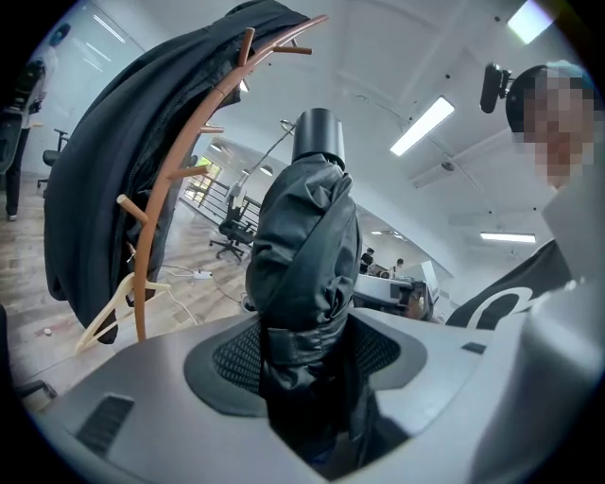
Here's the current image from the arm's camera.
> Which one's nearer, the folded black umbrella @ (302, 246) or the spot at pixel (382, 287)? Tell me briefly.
Should be the folded black umbrella @ (302, 246).
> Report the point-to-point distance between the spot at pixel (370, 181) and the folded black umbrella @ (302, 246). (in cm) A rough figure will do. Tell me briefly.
The distance is about 375 cm.
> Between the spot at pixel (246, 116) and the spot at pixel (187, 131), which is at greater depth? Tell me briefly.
The spot at pixel (246, 116) is further away.
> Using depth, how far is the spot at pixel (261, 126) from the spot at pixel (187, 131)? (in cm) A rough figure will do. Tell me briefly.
That's roughly 405 cm.
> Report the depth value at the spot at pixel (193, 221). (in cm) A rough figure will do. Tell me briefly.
The spot at pixel (193, 221) sits about 267 cm away.
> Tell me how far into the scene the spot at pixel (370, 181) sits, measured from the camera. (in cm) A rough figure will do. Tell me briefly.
313 cm from the camera.
